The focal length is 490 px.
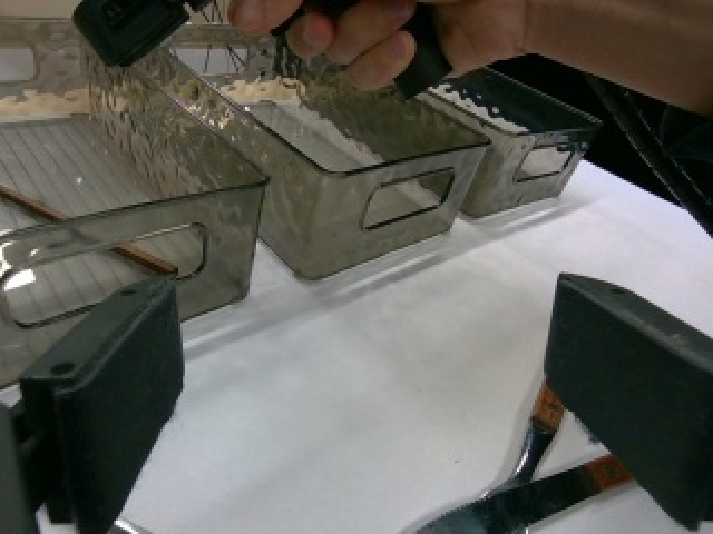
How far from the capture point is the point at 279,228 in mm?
293

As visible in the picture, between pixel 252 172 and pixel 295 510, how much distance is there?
0.499 feet

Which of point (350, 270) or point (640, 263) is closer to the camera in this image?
point (350, 270)

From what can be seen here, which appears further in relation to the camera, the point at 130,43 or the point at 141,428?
the point at 130,43

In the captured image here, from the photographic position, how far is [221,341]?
24.2 centimetres

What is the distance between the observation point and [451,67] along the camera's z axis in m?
0.20

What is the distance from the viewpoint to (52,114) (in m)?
0.38

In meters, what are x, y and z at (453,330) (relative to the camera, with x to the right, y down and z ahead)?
(0.057, 0.038, 0.292)

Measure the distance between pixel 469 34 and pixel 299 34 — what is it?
6.6 cm

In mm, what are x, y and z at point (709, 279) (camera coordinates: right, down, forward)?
(298, 10, 424)

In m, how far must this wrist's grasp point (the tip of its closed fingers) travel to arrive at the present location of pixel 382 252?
0.22

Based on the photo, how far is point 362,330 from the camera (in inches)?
10.75

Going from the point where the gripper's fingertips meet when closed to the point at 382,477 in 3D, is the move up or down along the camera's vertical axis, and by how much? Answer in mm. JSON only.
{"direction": "down", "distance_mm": 82}

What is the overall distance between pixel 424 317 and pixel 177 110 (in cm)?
19.1

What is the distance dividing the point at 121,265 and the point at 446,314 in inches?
7.63

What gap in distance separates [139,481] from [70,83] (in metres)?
0.34

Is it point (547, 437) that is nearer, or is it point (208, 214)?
point (208, 214)

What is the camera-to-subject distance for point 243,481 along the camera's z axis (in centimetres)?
18.8

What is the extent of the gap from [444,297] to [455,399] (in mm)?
83

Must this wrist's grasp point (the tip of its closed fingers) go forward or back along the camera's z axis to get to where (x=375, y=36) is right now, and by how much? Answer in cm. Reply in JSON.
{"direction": "forward", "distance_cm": 7.6}

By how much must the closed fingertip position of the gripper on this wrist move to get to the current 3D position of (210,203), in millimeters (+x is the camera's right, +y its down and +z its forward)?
(-67, -36, 96)

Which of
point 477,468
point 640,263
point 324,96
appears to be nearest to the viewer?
point 477,468

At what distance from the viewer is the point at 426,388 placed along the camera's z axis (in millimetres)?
251

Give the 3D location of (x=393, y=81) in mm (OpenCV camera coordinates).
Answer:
(15, -78, 204)

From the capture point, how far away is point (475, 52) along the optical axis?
195 mm

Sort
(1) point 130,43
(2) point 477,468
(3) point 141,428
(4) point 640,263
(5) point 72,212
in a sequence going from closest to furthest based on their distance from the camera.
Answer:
(3) point 141,428 < (1) point 130,43 < (2) point 477,468 < (5) point 72,212 < (4) point 640,263

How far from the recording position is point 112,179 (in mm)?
329
